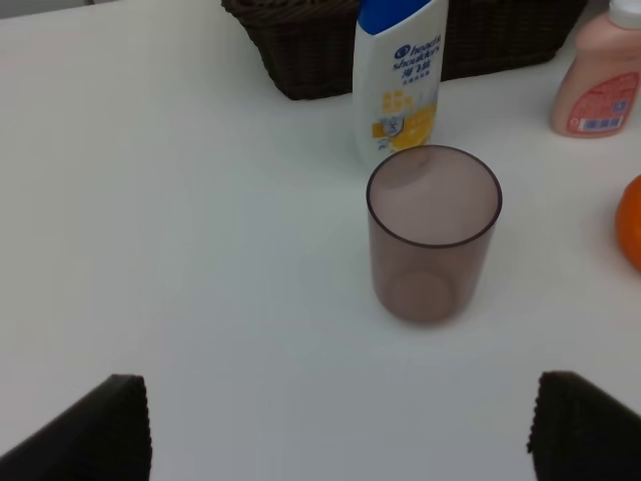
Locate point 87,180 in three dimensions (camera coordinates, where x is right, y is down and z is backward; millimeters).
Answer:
(-180, -44, -475)

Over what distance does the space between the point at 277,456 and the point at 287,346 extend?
6.7 centimetres

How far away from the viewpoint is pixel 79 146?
1.631 ft

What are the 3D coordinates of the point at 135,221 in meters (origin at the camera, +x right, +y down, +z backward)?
(-0.135, -0.011, -0.449)

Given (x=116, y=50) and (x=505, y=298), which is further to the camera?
(x=116, y=50)

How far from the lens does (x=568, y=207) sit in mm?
438

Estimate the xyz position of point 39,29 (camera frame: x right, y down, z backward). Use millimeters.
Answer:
(-271, -201, -594)

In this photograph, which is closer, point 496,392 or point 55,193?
point 496,392

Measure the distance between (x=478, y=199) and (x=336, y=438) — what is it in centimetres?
15.8

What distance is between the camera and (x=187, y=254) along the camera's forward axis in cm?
43.1

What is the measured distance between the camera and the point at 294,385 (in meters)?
0.370

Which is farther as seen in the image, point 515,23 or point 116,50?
point 116,50

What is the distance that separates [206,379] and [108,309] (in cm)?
8.7

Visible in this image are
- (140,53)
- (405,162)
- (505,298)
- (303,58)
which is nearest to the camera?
(405,162)

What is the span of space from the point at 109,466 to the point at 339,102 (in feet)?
1.464

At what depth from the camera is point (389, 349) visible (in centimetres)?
38.0

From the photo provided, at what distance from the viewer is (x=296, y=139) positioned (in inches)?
19.34

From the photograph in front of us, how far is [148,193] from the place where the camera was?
0.465m

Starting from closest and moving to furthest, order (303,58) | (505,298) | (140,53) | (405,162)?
(405,162) < (505,298) < (303,58) < (140,53)

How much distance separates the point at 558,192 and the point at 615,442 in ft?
1.261

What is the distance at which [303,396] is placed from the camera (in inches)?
14.39

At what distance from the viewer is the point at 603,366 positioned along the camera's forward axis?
0.367 m

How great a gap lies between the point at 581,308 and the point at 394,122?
168 mm
